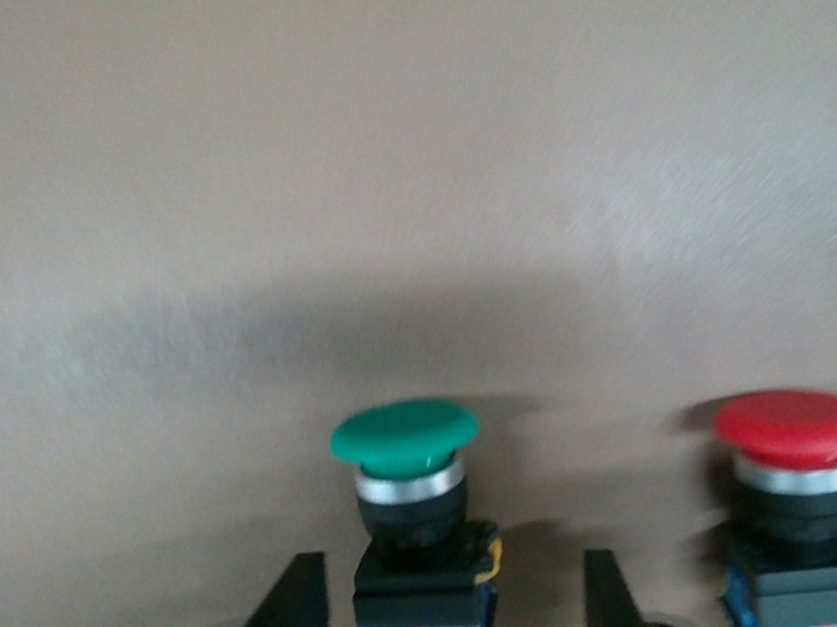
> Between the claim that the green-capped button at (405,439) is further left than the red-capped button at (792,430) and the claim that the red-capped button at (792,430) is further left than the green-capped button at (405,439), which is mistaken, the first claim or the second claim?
the second claim
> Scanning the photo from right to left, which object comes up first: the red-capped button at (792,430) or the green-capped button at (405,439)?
the red-capped button
